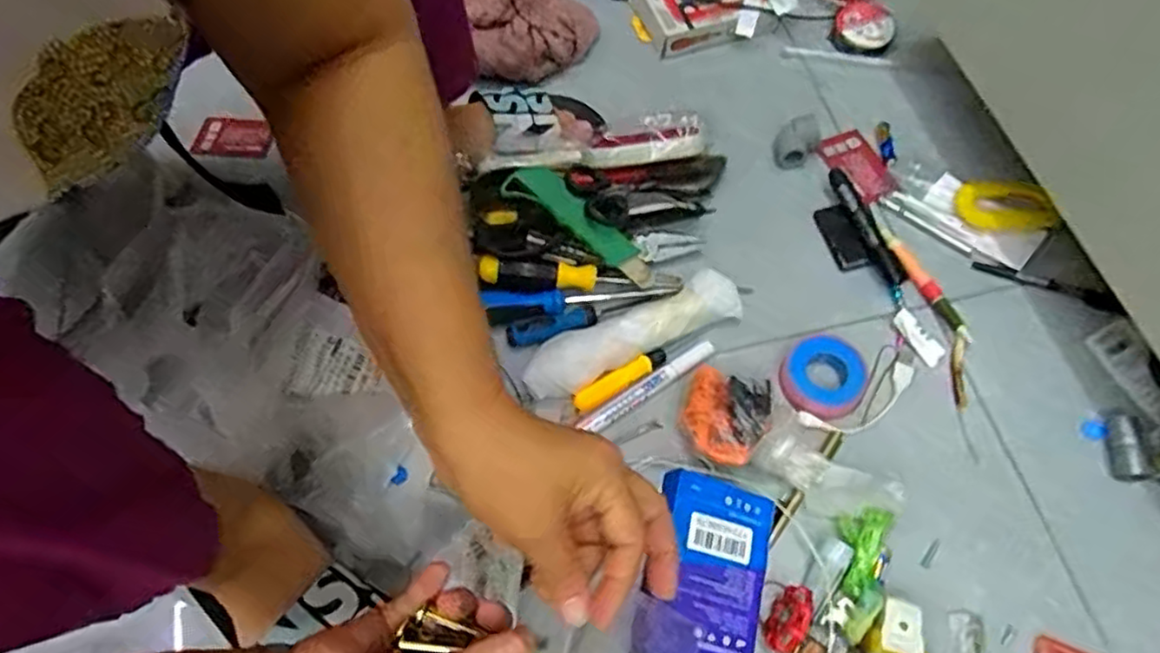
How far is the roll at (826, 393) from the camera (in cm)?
57.2
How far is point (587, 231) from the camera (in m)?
0.584
